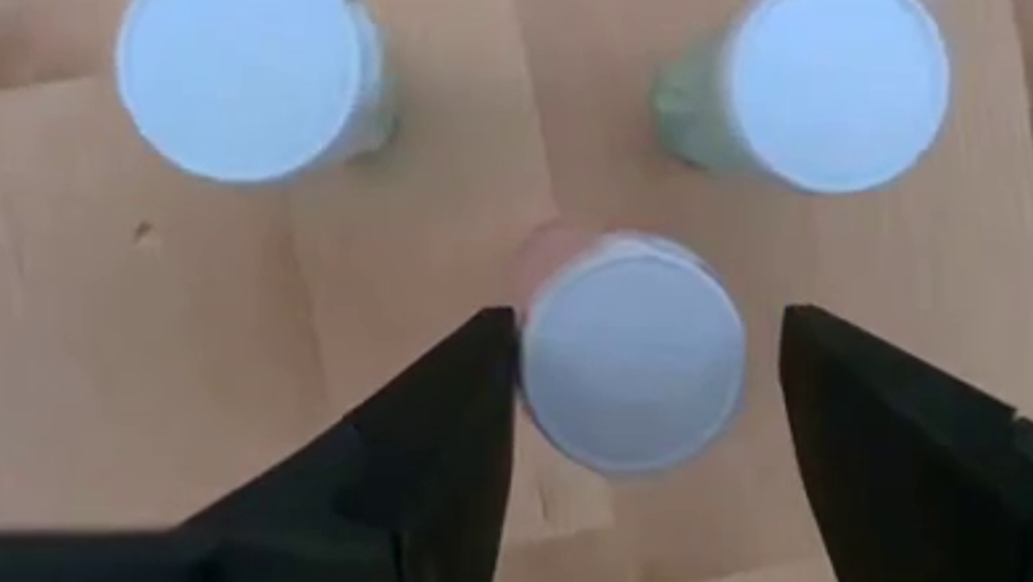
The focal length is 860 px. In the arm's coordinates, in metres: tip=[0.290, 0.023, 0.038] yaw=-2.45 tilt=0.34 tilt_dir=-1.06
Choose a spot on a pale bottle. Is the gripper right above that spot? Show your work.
Pale bottle: pixel (633, 351)
Where the gripper would land: (655, 350)
Error right in the picture ≈ -0.005 m
Error up in the picture ≈ 0.003 m
Picture right, in the arm's axes = (cos(yaw), sin(yaw)) = (cos(-2.45), sin(-2.45)) = (-0.770, -0.638)
Picture up, in the arm's axes = (-sin(yaw), cos(yaw)) = (0.638, -0.770)
Move = error right × picture right + error up × picture up = -0.005 × (-0.770, -0.638) + 0.003 × (0.638, -0.770) = (0.006, 0.001) m
Target = tip + move = (0.290, 0.023) + (0.006, 0.001) = (0.296, 0.024) m
Length of the move = √(0.006² + 0.001²) = 0.006 m
Lined up (within 0.02 m)? 0.006 < 0.02, so yes
